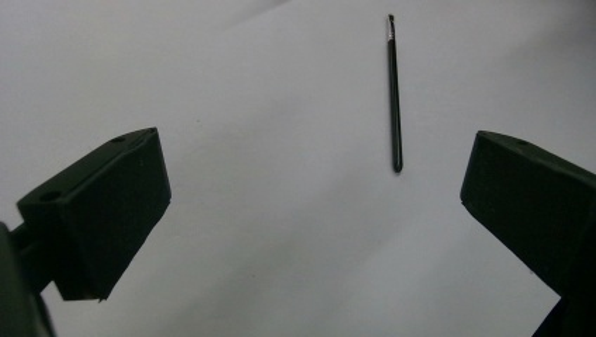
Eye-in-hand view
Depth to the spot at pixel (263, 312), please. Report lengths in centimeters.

14

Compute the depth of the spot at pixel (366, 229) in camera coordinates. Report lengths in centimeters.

16

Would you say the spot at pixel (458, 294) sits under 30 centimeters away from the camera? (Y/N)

Y

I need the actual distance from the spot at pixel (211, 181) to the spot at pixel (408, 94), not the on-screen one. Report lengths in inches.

6

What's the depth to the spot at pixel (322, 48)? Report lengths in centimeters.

23

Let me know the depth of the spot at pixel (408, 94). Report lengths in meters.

0.21

